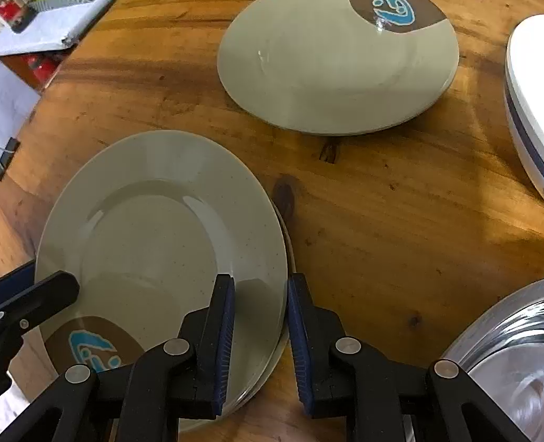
The z-distance from the camera to point <308, 118> is 15.8 cm.
The range from the camera to point <48, 42> is 35.0 cm.
Point <30, 389> sits 16.8 cm from the camera.
Relative to point <242, 289>, point <294, 51> is further back by 5.7 cm.
Point <389, 88> lies at roughly 15.7 cm from the camera.
The range from the camera to point <351, 44> is 17.6 cm.
Going straight from point <294, 51> to point <308, 118> covers 6.2 cm.
